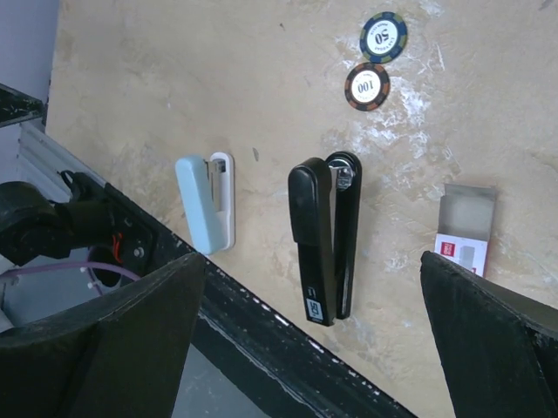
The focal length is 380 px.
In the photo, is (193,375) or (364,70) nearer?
(364,70)

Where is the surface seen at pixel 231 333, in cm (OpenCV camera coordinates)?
(-5.3, 14.2, 43.8)

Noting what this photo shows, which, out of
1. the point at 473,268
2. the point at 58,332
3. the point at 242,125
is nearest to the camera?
the point at 58,332

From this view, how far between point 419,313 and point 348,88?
20.1 centimetres

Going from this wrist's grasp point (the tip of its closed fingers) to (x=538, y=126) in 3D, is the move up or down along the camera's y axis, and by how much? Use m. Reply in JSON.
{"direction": "up", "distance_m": 0.085}

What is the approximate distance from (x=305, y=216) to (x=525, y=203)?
159mm

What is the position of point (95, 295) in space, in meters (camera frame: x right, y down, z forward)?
(-0.278, 0.132, 0.599)

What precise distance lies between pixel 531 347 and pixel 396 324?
0.27 metres

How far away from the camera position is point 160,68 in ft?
1.55

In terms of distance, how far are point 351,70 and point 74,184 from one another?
0.46m

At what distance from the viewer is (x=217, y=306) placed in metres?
0.45

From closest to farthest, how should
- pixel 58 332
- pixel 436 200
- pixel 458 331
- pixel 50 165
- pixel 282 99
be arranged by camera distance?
pixel 58 332 → pixel 458 331 → pixel 436 200 → pixel 282 99 → pixel 50 165

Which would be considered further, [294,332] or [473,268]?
[294,332]

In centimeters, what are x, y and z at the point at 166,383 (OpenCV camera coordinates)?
(-3.3, 5.2, 11.4)

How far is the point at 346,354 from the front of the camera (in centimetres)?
35.4

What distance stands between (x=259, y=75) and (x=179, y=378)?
1.053 feet

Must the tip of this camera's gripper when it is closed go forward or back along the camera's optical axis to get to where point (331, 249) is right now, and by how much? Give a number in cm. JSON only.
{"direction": "forward", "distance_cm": 15.9}

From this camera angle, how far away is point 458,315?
104 mm

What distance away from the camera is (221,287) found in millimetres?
444

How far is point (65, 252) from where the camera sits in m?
0.48

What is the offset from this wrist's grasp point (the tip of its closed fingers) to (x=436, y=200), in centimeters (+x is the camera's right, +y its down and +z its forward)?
(11.4, -3.5, 14.4)

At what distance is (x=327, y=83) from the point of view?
33.8 cm

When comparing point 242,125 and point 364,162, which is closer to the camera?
point 364,162

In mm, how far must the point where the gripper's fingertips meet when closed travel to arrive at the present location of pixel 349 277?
198

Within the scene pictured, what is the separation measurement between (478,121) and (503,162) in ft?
0.12

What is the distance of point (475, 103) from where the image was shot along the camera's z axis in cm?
26.6

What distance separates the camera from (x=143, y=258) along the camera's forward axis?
1.683 ft
